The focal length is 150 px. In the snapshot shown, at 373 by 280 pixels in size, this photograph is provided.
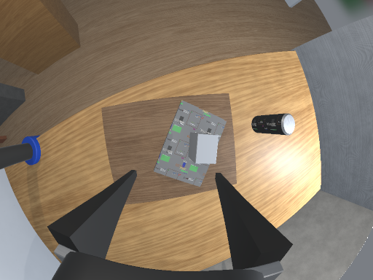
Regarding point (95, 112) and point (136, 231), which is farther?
point (136, 231)

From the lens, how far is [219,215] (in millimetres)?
435

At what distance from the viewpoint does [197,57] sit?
1252mm

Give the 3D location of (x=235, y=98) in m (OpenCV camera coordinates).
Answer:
(0.142, -0.119, 0.413)

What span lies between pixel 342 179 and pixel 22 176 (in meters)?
1.28

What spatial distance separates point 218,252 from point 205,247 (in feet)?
0.23

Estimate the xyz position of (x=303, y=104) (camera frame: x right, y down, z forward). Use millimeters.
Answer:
(471, -142, 475)

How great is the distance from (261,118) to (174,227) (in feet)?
1.33

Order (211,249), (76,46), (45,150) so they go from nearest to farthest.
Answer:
(45,150) → (211,249) → (76,46)

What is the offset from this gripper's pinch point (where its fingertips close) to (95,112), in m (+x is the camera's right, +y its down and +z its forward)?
(-0.227, -0.101, 0.217)

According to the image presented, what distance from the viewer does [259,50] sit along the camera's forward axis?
137.0 centimetres

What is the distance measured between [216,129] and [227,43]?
1355 millimetres

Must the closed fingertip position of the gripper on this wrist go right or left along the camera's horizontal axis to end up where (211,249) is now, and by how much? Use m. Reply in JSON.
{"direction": "right", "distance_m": 0.100}

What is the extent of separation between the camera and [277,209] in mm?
490

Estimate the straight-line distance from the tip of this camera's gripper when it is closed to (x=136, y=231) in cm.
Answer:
39.0

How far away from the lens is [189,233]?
422mm

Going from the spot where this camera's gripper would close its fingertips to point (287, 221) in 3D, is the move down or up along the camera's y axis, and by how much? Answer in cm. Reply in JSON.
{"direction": "down", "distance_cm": 34.2}

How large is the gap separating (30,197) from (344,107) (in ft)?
3.92

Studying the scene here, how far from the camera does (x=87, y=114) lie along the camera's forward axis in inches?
13.33

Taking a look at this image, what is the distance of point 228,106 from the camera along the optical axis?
40.9 cm

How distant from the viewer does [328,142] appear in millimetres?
463

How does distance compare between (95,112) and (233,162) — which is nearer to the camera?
(95,112)

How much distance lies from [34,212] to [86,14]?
1.81 meters

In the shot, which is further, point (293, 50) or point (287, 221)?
point (287, 221)

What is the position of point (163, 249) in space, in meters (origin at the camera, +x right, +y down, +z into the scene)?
(-0.076, 0.361, 0.411)

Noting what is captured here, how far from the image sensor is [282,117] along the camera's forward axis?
302 millimetres

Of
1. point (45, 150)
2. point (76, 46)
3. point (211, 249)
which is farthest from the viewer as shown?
point (76, 46)
